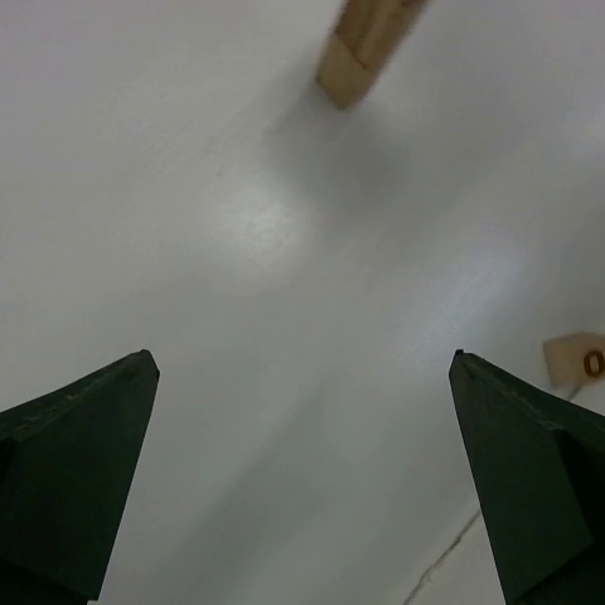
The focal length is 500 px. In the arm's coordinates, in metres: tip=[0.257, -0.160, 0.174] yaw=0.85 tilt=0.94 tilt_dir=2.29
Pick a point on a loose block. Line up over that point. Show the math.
Loose block: pixel (580, 359)
Where the gripper would land: (266, 349)
Gap right in the image ~ 0.207 m
Gap up in the image ~ -0.010 m
Image right, in the arm's axes = (cos(yaw), sin(yaw)) = (cos(0.85), sin(0.85)) = (0.660, 0.751)
Image up, in the arm's axes = (-sin(yaw), cos(yaw)) = (-0.751, 0.660)
Move = gap right * image right + gap up * image up = 0.207 * (0.660, 0.751) + (-0.010) * (-0.751, 0.660) = (0.144, 0.149) m
New position = tip + move = (0.257, -0.160) + (0.144, 0.149) = (0.401, -0.011) m
Distance to move = sqrt(0.144**2 + 0.149**2) = 0.207 m
Lined up already (within 0.02 m)? 0.207 >= 0.02, so no
